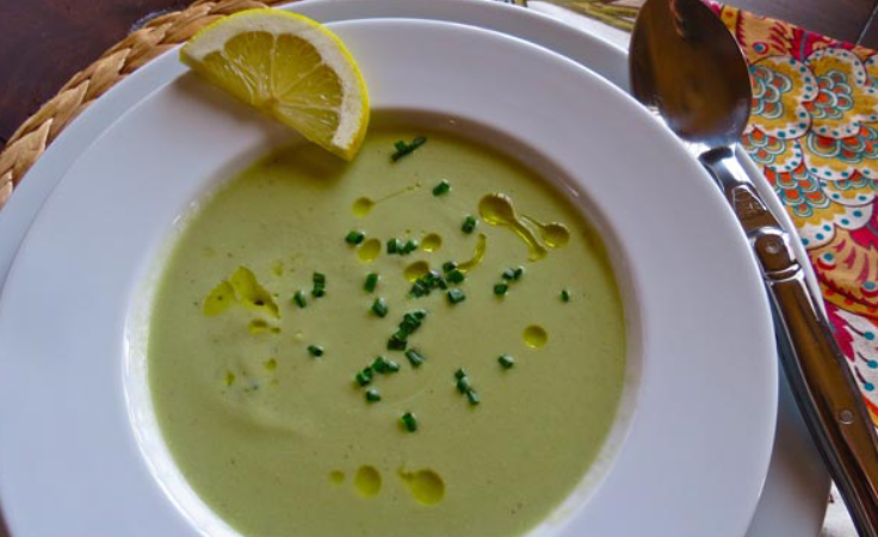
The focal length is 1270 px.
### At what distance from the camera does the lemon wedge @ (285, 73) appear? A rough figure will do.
375 mm

